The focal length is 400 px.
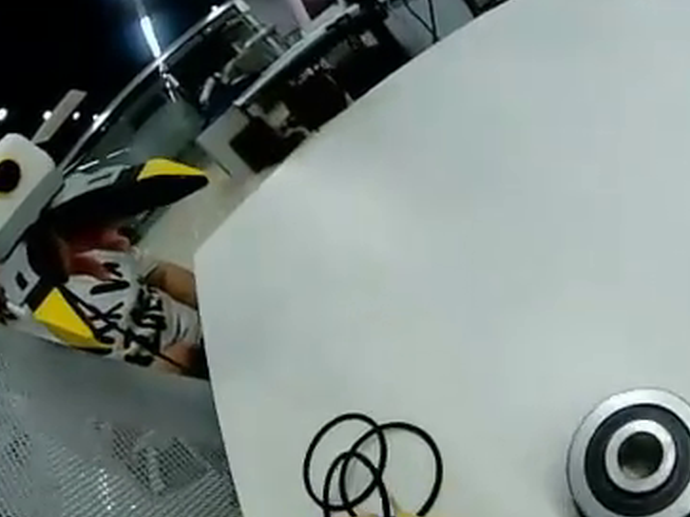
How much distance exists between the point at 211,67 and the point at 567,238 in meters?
4.008

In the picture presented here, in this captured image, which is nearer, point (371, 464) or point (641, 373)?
point (641, 373)

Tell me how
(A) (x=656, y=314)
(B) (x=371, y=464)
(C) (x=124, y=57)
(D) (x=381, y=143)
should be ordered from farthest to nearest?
(C) (x=124, y=57), (D) (x=381, y=143), (B) (x=371, y=464), (A) (x=656, y=314)

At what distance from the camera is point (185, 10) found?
4.199 meters

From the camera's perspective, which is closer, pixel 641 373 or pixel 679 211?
pixel 641 373

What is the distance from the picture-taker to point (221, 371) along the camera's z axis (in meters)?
0.268

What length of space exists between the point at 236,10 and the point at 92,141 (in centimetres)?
261.8

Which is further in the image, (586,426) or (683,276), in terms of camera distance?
(683,276)

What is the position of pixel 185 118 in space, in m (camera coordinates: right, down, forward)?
(-2.069, -1.884, 4.771)

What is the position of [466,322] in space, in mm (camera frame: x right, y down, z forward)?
(52, 26, 165)

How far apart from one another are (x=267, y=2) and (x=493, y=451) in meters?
5.688

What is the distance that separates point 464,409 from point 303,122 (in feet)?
12.806

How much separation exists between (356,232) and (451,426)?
16.8cm

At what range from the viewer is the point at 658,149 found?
15.8 centimetres

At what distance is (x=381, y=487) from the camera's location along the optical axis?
0.129 meters

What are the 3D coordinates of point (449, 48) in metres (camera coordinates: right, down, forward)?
(0.138, -0.300, 0.497)

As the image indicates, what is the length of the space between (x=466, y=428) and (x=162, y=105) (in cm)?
569.8

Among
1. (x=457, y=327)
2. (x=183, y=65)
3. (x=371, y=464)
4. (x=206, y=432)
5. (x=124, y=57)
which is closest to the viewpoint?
(x=371, y=464)

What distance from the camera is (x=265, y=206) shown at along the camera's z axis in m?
0.456

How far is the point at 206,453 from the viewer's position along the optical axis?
0.230m

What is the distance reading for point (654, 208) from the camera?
0.455ft

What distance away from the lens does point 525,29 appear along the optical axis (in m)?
0.399

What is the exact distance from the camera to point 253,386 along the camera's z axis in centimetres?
23.1
